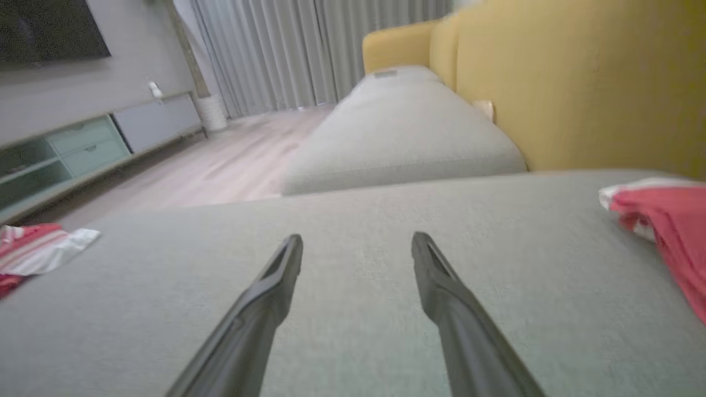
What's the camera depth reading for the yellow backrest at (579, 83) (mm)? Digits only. 434
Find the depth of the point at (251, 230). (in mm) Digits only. 349
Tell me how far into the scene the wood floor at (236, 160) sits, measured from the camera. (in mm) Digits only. 2074
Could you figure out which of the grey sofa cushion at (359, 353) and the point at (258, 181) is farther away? point at (258, 181)
